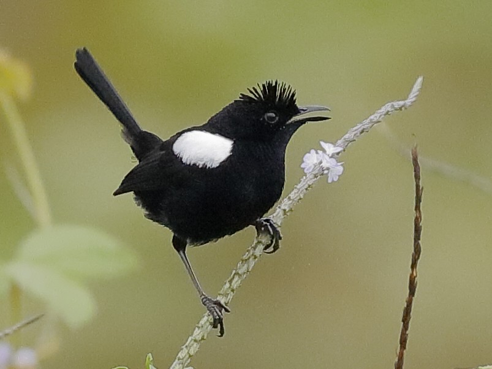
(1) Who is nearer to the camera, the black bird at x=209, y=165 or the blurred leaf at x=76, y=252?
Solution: The black bird.
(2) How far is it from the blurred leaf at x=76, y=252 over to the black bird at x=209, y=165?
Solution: 10.5cm.
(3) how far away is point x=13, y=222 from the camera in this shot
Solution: 45.8cm.
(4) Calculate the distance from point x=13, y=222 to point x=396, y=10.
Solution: 20.8cm.
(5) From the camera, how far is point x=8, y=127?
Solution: 46.7cm.
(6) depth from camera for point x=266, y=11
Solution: 47.3cm.
